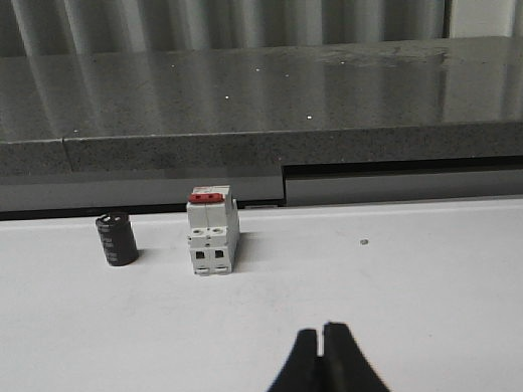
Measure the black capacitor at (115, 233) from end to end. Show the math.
Real size ≈ 5.2 cm
Edge pixels: (110, 212), (124, 264)
Size in the image = √((124 - 110)² + (264 - 212)²) = 54 px
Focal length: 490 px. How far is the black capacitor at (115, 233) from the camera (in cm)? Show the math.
Depth = focal length · real size / size in the image = 490 · 5.2 / 54 = 47.2 cm
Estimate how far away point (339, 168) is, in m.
0.59
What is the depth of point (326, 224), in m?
0.55
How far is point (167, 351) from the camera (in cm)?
37.9
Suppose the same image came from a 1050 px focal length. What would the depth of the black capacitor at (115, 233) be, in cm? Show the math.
Depth = focal length · real size / size in the image = 1050 · 5.2 / 54 = 101.1 cm
